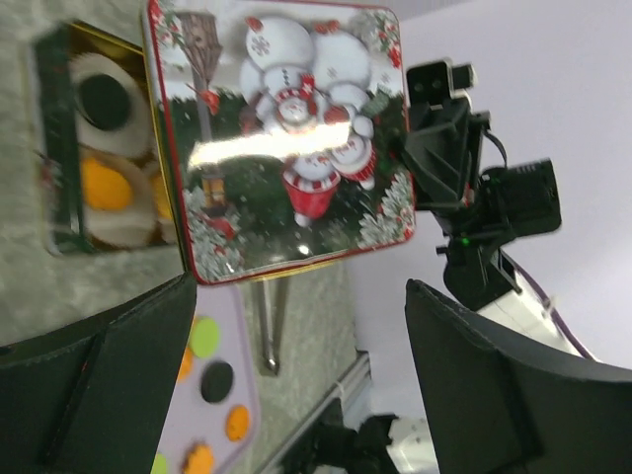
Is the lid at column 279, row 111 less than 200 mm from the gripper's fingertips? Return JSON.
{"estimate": true}
